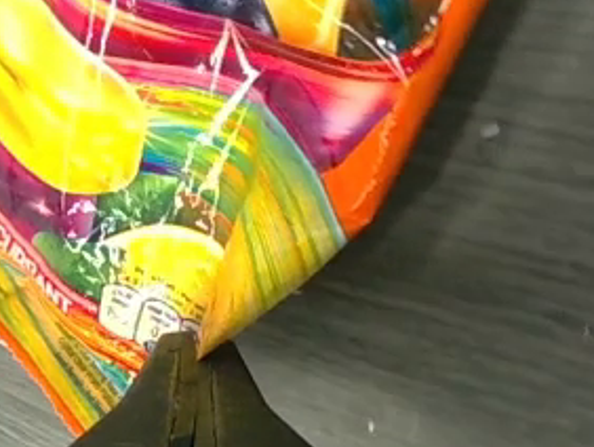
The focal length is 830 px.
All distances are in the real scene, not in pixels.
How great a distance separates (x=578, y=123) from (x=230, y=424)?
66 millimetres

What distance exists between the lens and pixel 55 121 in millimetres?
143

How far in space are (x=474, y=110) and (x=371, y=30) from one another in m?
0.025

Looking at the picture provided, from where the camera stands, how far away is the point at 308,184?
125 mm

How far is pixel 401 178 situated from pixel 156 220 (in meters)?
0.041

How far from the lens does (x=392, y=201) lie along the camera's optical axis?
14.2 centimetres

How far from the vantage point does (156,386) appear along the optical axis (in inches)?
4.37

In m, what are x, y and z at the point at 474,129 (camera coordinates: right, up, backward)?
(0.027, 0.014, -0.132)

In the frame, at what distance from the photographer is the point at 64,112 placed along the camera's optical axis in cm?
14.1

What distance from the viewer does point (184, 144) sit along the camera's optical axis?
0.431 feet

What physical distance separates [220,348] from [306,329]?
0.092 feet

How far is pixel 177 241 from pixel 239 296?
0.014 m

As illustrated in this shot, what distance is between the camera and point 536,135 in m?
0.127

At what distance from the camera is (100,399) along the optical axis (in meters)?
0.157

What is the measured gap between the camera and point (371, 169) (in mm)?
122

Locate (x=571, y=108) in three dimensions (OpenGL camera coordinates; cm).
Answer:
(3.9, 1.6, -12.3)

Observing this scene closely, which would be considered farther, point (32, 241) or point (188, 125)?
point (32, 241)

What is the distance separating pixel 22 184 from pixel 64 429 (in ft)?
0.260

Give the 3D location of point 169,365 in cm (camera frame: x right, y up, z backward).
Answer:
(-1.9, -2.1, -12.2)

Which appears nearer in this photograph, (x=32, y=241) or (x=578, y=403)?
(x=578, y=403)

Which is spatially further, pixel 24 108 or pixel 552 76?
pixel 24 108
